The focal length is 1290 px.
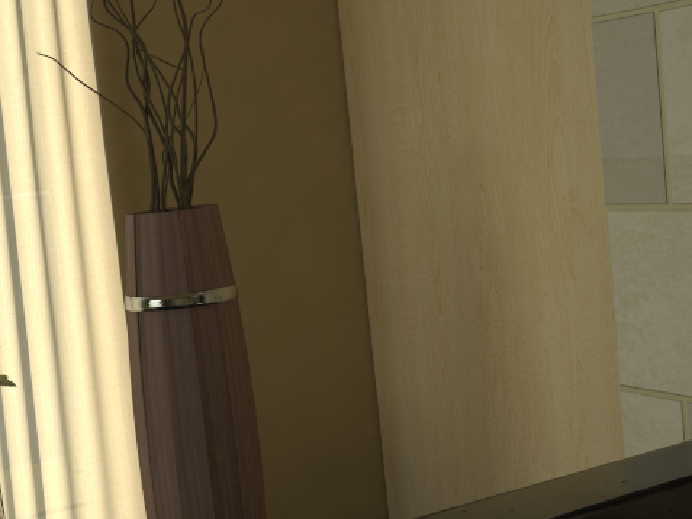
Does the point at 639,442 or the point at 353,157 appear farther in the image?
the point at 353,157

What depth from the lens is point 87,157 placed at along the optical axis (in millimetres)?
3108

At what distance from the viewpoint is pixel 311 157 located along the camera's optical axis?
11.3 ft

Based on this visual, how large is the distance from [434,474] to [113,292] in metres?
0.96

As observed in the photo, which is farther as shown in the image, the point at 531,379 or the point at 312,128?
the point at 312,128

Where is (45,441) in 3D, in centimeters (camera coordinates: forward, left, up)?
(307, 71, -43)

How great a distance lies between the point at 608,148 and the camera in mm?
2120

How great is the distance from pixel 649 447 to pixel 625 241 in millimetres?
347

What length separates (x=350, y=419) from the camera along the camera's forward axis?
3.53 meters

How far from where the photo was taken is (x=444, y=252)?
125 inches

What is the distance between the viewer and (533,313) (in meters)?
2.90

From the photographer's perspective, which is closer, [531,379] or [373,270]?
[531,379]

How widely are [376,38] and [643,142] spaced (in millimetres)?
1388

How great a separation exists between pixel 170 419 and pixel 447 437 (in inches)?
40.6

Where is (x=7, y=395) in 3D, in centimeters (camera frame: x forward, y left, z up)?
(302, 79, -32)

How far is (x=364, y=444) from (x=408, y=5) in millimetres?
1208

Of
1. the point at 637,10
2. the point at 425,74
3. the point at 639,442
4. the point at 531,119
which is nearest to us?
the point at 637,10

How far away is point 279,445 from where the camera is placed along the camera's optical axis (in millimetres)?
3429

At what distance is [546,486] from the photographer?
116 cm

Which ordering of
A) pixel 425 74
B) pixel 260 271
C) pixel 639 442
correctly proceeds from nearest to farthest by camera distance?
pixel 639 442 < pixel 425 74 < pixel 260 271

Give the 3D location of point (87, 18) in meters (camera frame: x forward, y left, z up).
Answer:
(3.09, 0.61, 0.57)

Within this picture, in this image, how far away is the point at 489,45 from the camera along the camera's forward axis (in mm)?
2905

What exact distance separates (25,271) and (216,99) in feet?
2.19
